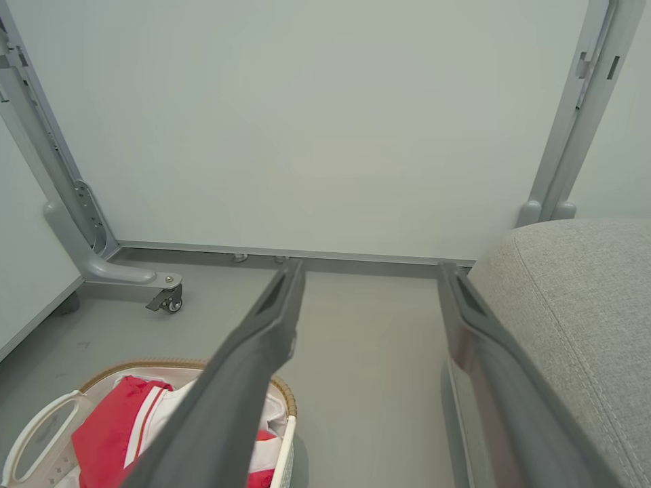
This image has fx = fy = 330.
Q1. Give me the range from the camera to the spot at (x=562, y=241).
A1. about 337mm

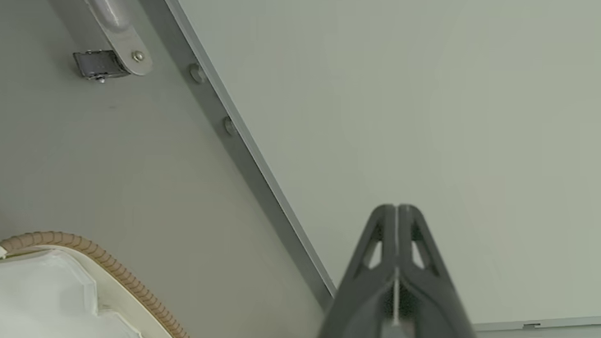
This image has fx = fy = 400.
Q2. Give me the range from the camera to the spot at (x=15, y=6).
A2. about 535mm

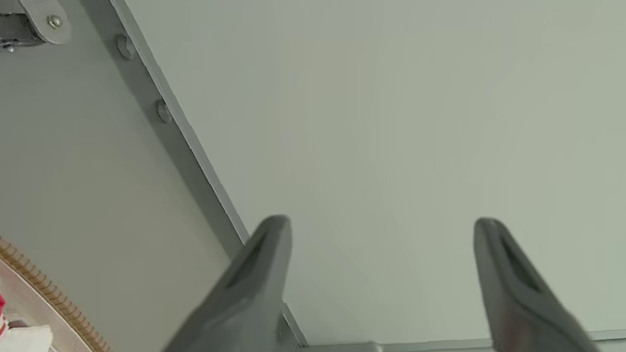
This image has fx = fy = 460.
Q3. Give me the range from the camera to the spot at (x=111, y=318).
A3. about 622mm

